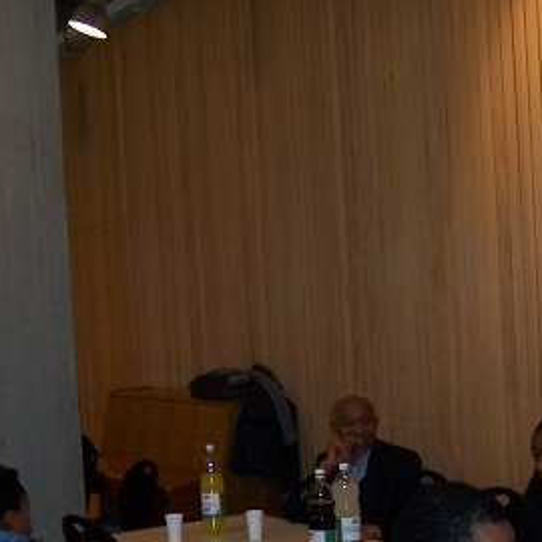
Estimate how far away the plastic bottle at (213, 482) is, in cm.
433.6
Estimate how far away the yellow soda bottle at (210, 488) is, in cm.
433.6
